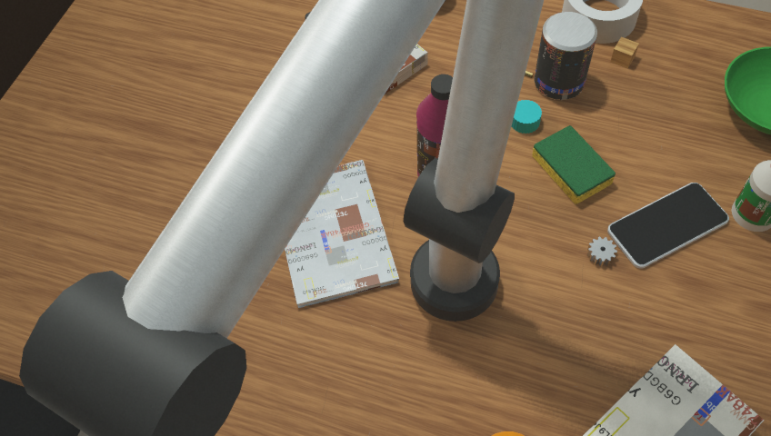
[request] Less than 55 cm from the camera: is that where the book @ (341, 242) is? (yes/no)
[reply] no
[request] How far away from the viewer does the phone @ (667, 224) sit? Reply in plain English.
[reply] The distance from the camera to the phone @ (667, 224) is 105.7 cm.
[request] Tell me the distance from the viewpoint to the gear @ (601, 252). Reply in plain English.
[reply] The camera sees the gear @ (601, 252) at a depth of 103.2 cm.
